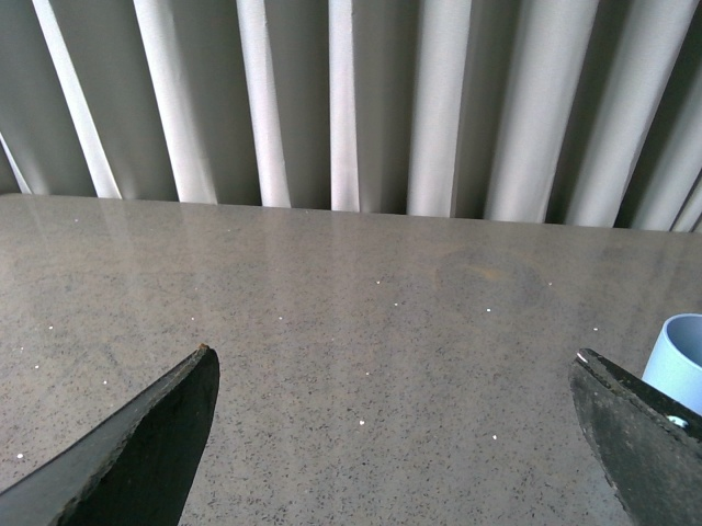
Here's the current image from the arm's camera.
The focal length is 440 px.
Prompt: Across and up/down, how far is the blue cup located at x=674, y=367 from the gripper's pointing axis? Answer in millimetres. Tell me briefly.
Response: It's 224mm right and 148mm down.

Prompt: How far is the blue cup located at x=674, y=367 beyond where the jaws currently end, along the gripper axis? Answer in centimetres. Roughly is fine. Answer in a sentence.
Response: The forward distance from the fingertips along the gripper's axis to the blue cup located at x=674, y=367 is 16cm.

